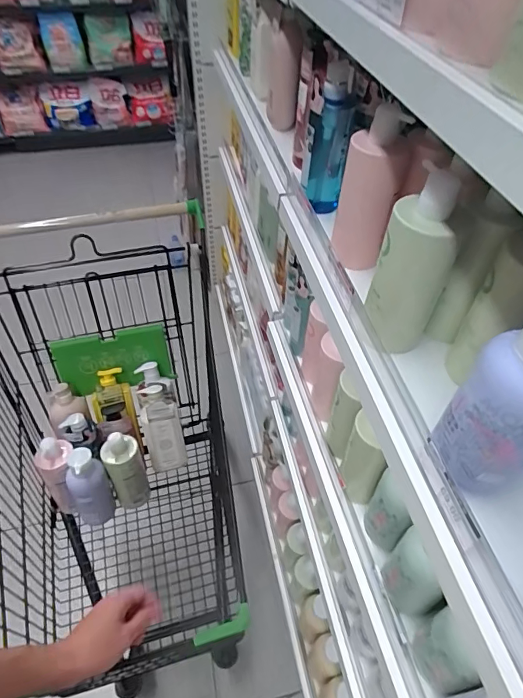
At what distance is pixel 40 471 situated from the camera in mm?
944

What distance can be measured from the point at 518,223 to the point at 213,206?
144.7cm

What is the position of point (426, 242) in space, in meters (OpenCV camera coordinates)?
(0.168, -0.109, 0.465)

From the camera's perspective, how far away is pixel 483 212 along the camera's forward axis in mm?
465

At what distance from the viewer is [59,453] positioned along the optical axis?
37.57 inches

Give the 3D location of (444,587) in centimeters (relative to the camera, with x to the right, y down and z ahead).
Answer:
(21.1, 27.5, 52.7)

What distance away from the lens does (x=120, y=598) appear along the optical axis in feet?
1.825

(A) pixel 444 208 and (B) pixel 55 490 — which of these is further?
(B) pixel 55 490

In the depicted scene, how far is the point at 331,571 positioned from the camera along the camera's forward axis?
3.204ft

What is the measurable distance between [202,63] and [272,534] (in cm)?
136.4

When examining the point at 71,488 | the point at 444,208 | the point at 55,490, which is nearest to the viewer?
the point at 444,208

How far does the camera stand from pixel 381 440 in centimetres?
61.7

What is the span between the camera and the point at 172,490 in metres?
1.068

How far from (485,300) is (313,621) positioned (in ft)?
2.888

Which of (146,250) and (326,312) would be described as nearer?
(326,312)

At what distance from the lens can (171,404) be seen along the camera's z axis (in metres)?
1.062

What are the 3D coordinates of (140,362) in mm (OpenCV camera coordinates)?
(-285, 32, 1073)

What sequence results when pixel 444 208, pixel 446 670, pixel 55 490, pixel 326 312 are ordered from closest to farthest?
1. pixel 444 208
2. pixel 446 670
3. pixel 326 312
4. pixel 55 490

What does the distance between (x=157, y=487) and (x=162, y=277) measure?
19.27 inches

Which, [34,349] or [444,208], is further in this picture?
[34,349]

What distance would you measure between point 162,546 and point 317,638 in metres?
0.415

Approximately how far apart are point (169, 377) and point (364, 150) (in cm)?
69.8

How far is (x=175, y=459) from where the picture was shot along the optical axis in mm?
1090
